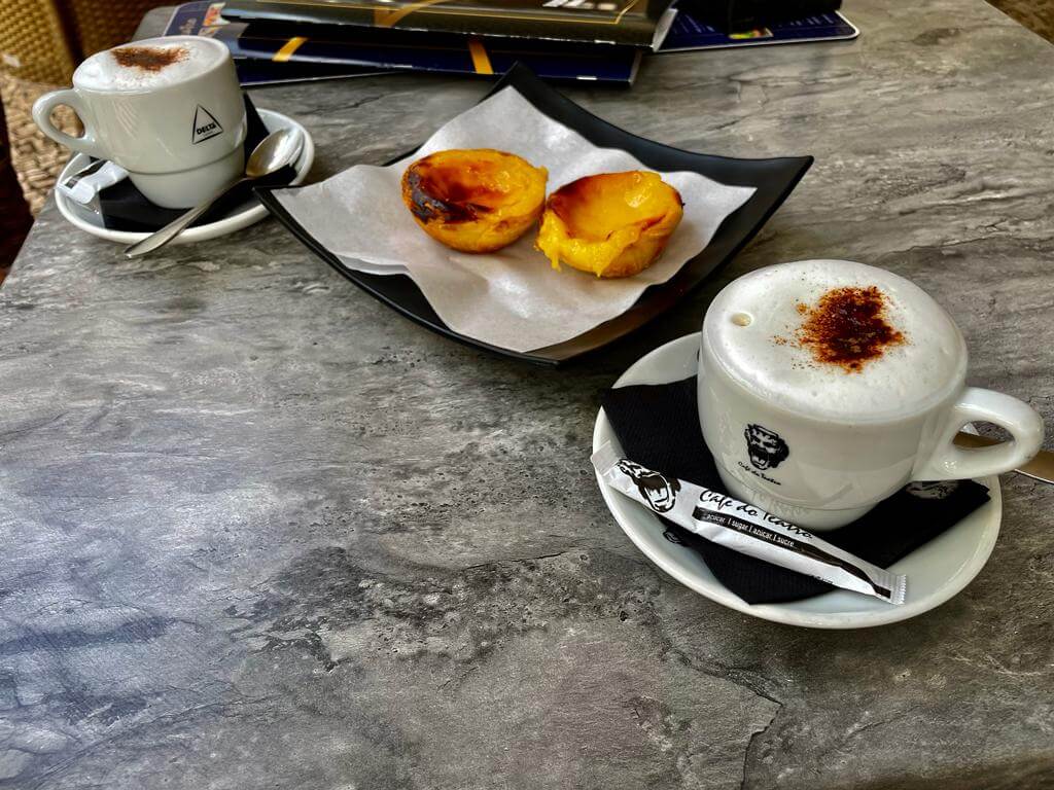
Seen from the camera, the point at (950, 565) lies at a depth of 18.1 in.
From the viewpoint of this photo, the white coffee cup seen at (841, 393) is 17.0 in away.
Comparing the folded napkin seen at (510, 271) and the white sugar stick seen at (746, 529), the smaller distance from the camera belongs to the white sugar stick.
